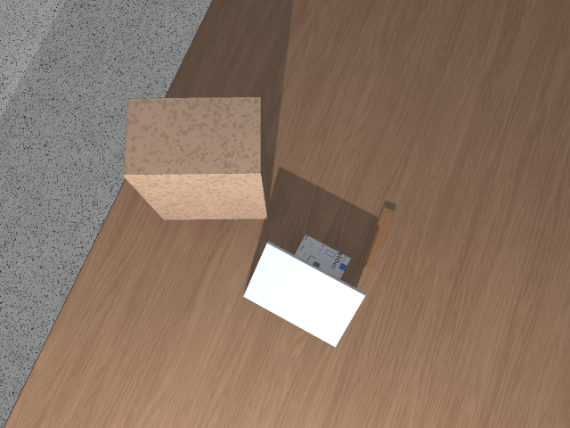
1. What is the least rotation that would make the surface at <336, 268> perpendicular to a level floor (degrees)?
90
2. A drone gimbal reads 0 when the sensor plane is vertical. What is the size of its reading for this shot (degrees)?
76
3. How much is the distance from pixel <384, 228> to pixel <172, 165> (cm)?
28.1
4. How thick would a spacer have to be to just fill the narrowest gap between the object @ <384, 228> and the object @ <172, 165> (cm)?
12.6
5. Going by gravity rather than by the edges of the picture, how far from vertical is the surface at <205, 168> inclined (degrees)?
90
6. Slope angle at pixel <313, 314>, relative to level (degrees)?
41
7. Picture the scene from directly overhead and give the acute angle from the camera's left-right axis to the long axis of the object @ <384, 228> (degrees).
68
